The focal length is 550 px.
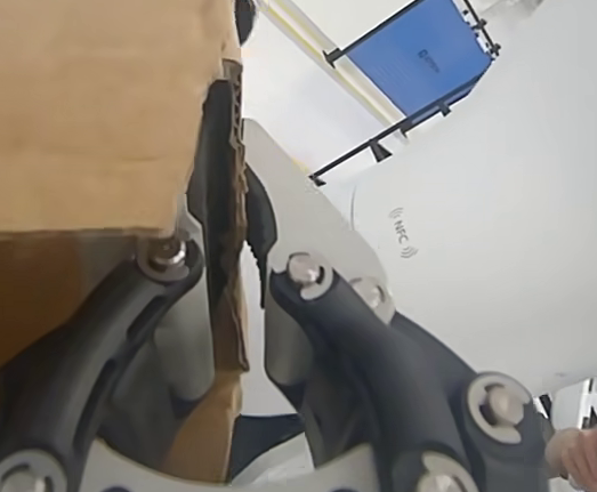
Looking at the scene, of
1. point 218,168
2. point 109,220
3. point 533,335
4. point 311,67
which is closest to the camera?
point 109,220

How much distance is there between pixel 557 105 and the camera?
1.078 ft

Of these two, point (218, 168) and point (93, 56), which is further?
point (218, 168)

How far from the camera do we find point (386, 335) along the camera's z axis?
0.09 metres

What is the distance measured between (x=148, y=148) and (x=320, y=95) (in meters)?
3.73

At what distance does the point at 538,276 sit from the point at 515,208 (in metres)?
0.04

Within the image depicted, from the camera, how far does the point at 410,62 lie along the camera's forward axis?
4319 millimetres

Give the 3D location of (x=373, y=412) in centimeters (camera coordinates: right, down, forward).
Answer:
(0.9, 2.1, 7.6)

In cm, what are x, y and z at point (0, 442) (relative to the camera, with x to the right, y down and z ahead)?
(-3.7, 2.5, 6.9)

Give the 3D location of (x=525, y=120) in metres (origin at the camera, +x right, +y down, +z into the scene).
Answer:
(0.142, -0.078, 0.348)

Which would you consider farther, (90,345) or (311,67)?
(311,67)

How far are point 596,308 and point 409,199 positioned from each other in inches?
5.24

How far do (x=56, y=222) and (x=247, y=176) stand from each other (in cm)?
5.7

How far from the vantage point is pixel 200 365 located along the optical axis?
10.2cm

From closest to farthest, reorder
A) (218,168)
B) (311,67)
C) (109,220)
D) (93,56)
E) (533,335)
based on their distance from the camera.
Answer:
(109,220) → (93,56) → (218,168) → (533,335) → (311,67)

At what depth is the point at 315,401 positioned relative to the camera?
0.304 feet

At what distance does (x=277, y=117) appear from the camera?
2.85 meters

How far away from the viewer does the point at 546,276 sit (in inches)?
13.71

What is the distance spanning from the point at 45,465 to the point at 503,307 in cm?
34.7

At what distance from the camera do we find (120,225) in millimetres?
63

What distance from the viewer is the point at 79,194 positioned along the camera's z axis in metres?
0.07

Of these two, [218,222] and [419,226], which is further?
[419,226]

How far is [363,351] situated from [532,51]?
1.094 feet
